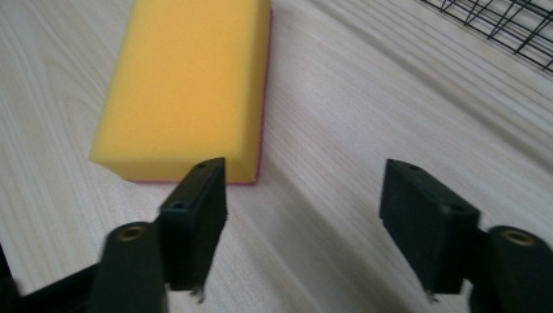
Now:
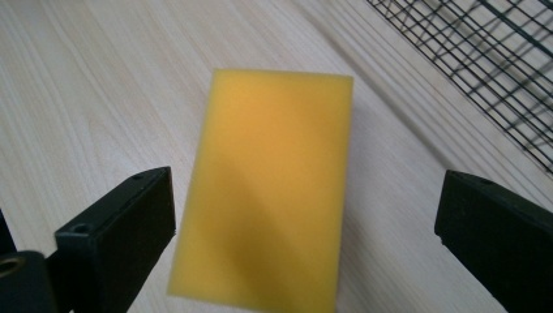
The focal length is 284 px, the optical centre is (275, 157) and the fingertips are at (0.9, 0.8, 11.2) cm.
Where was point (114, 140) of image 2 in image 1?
[69, 76]
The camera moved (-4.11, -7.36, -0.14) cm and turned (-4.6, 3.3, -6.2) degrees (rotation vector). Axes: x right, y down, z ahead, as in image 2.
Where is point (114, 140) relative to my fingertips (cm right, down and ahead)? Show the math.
Match in image 1: (69, 76)
Lens distortion: small
With the camera's turn undone = (69, 76) rotated by (4.6, -3.3, 6.2) degrees = (48, 22)
Shift in y = 22 - 140 = -118 px
Pixels from centre = 22 - 157 = -135 px
Depth = (focal length * move down - pixels from centre * move ahead) / shift = (284 * (-7.36) - (-135) * (-0.14)) / (-118) = (-2090.24 - 18.9) / (-118) = -2109.14 / (-118) = 17.9 cm
Right of the camera = (x - centre x) * depth / focal length = (114 - 275) * 17.9 / 284 = -10.1 cm
Down from the camera = (y - centre y) * depth / focal length = (140 - 157) * 17.9 / 284 = -1.1 cm
From the fingertips = (right, down, depth) - fingertips = (-10.1, -1.1, 17.9) - (0.9, 0.8, 11.2) = (-11.0, -1.9, 6.7) cm
Is that point where the fingertips would close? no
